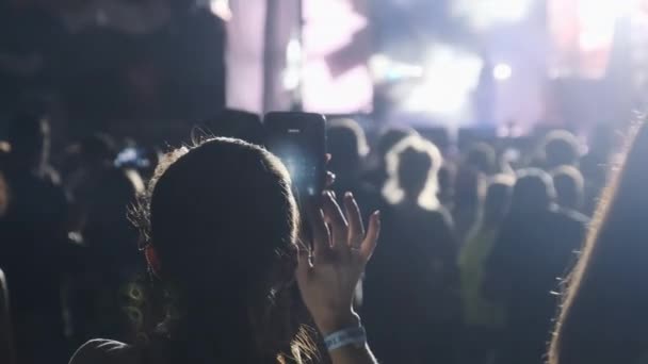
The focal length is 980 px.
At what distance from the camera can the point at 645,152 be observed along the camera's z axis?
1600mm

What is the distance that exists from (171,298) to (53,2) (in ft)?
60.5

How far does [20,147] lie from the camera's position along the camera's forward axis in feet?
18.5

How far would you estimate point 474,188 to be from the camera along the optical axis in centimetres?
797

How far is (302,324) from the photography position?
2.28 metres

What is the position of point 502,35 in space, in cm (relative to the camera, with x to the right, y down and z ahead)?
(602, -494, 3294)

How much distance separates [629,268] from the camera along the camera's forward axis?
157cm

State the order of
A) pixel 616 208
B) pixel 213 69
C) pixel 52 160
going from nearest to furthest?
pixel 616 208, pixel 52 160, pixel 213 69

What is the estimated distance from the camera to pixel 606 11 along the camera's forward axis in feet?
118

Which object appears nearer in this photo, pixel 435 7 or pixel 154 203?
pixel 154 203

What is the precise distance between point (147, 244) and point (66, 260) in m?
3.74

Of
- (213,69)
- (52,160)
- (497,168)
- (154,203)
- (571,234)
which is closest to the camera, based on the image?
(154,203)

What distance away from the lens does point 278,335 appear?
6.63 feet

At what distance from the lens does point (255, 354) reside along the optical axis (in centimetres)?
194

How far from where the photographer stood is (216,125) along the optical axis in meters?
3.11

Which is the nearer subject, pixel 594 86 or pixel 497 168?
pixel 497 168

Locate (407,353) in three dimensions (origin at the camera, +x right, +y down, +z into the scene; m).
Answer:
(0.51, 1.04, 5.92)

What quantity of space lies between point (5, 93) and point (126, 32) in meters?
2.64

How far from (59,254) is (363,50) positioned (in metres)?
15.9

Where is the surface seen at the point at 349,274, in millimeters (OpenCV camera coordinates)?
(55, 201, 2133)

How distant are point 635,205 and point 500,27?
105ft

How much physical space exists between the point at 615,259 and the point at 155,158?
211 inches
